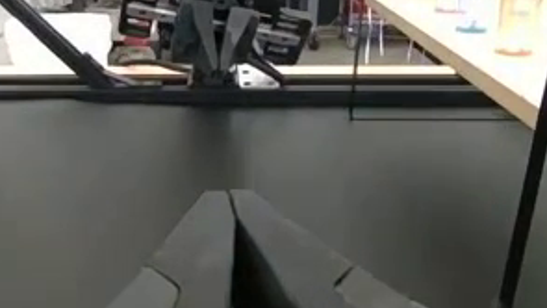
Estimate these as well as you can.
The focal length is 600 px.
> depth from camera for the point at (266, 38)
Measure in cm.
Close to 59.2cm.
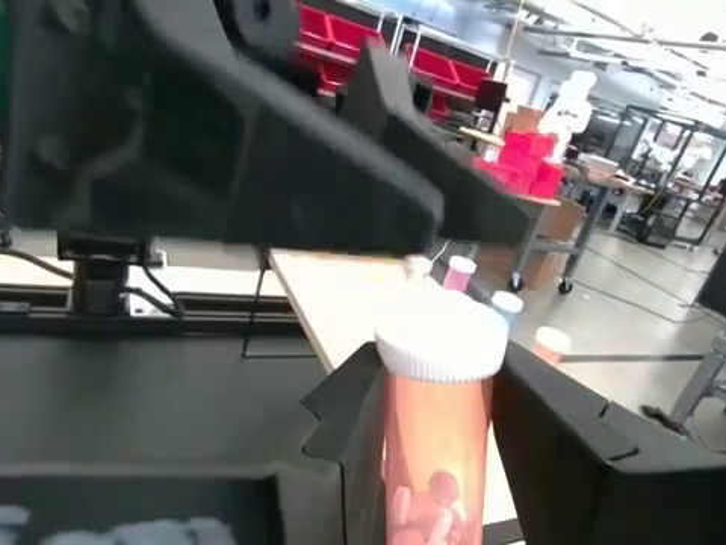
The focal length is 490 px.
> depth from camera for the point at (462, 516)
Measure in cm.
Close to 9.3cm.
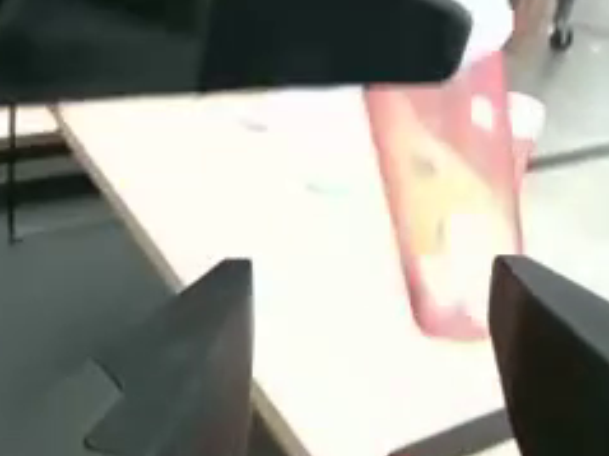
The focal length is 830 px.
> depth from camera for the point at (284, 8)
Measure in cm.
Close to 11.1cm.
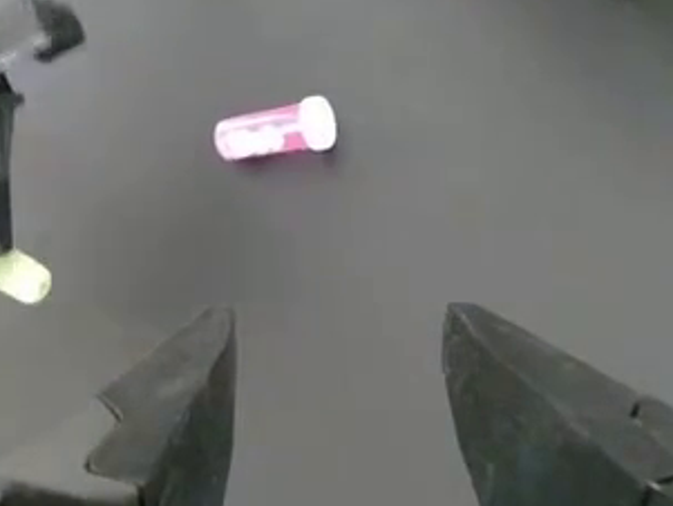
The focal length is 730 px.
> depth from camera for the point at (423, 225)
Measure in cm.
Close to 34.7cm.
